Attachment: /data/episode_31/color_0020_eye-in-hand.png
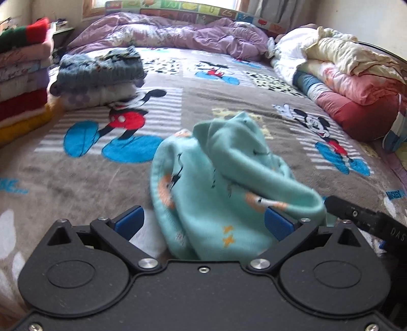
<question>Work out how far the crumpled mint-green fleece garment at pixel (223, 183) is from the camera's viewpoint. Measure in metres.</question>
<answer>0.201 m</answer>
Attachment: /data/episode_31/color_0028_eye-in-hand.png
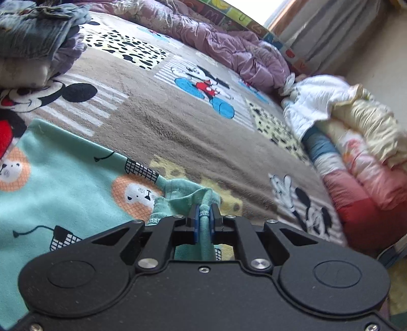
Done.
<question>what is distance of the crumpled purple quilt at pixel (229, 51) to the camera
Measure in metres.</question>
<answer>1.056 m</answer>
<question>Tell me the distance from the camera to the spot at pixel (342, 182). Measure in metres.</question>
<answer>0.498 m</answer>
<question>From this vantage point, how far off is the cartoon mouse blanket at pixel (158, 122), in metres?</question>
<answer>0.286 m</answer>
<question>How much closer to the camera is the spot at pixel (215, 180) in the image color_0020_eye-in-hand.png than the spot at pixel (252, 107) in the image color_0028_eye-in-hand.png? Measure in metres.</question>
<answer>0.461 m</answer>
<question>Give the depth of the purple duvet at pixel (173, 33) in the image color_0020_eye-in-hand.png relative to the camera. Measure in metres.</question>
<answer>1.161 m</answer>
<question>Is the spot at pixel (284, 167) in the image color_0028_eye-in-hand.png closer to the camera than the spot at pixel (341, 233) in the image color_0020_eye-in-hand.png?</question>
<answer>nope</answer>
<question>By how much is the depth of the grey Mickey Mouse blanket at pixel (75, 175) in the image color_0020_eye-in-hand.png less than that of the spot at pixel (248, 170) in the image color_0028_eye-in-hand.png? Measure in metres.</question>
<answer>0.094 m</answer>
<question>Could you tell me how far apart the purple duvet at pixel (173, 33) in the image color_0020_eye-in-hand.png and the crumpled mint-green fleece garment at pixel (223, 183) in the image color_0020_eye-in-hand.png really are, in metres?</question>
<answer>1.405 m</answer>
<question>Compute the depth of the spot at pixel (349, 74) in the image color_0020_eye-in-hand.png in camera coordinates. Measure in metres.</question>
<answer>0.567 m</answer>
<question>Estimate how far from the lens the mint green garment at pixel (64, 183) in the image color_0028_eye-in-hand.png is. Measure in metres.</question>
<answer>0.141 m</answer>
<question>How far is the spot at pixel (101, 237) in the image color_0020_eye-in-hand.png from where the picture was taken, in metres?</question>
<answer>0.072 m</answer>
